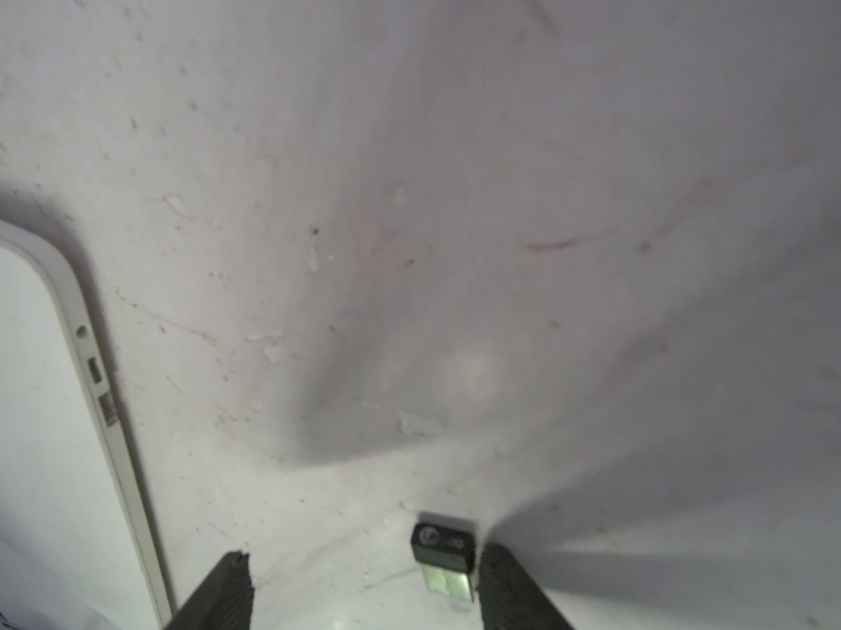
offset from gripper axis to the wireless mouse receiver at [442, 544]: right 18 mm, up 4 mm
